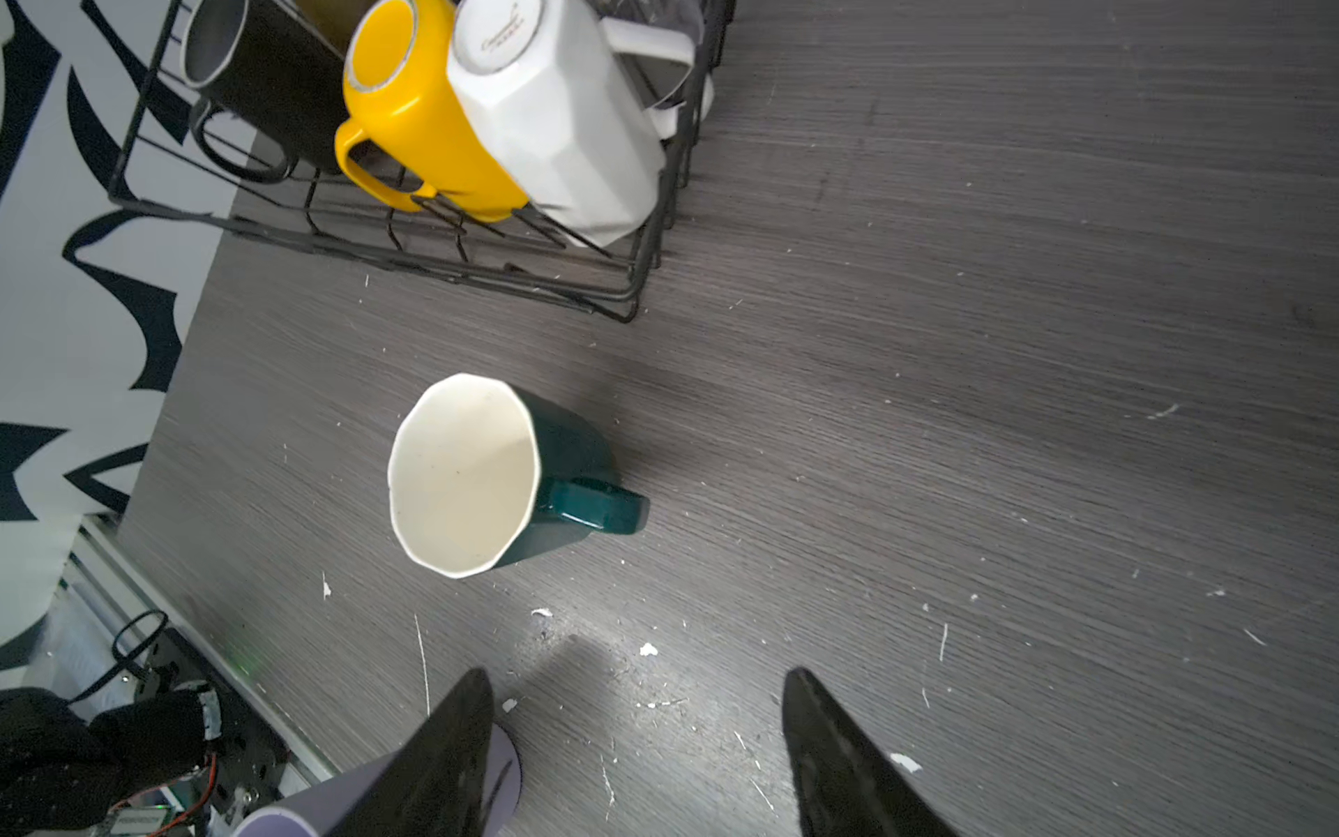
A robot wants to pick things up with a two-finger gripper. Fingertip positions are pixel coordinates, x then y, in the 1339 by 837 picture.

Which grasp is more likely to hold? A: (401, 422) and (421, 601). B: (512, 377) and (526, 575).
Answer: B

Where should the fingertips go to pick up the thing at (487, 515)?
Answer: [[508, 376], [540, 570]]

